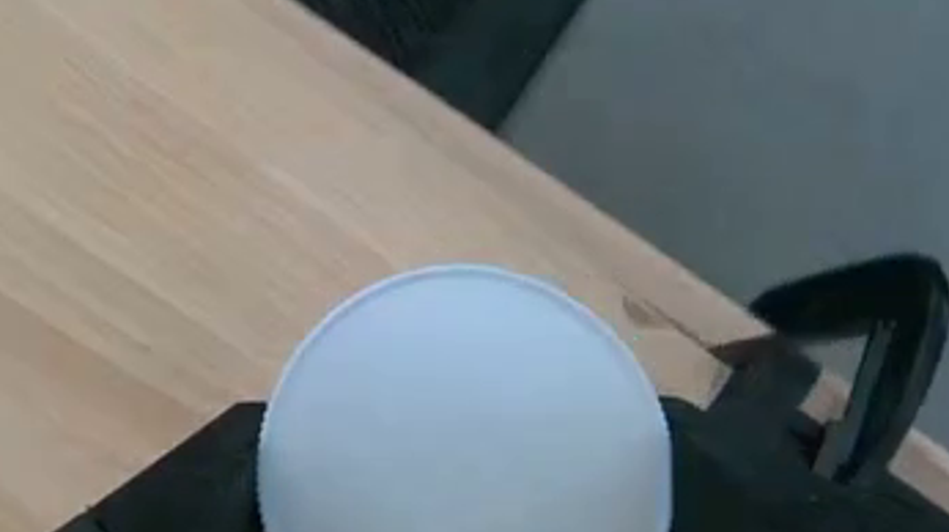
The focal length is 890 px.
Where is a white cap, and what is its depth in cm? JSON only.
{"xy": [467, 440], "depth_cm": 9.2}
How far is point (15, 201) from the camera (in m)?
0.202
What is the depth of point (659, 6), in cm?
126.1
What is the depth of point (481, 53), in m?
0.648
